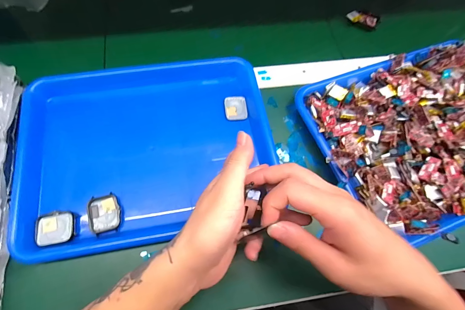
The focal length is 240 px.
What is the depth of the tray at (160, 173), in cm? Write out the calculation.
Endpoints: (12, 179), (275, 146)
Real size ≈ 37.5 cm
Apparent size = √((275 − 12)² + (179 − 146)²) = 265 px
Distance = focal length × real size / apparent size = 240 × 37.5 / 265 = 34.0 cm
